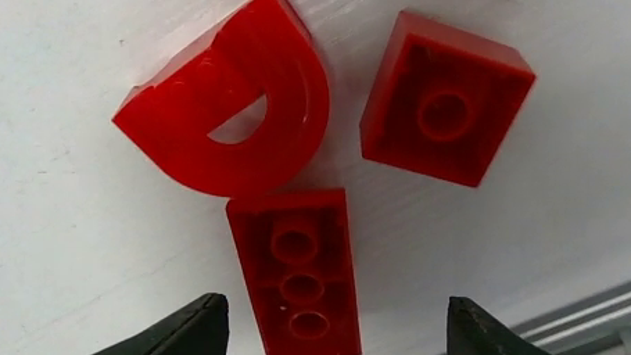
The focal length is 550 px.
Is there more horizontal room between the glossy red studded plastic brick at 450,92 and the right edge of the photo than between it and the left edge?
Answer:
no
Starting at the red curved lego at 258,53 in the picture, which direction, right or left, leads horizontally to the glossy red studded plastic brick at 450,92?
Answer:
right
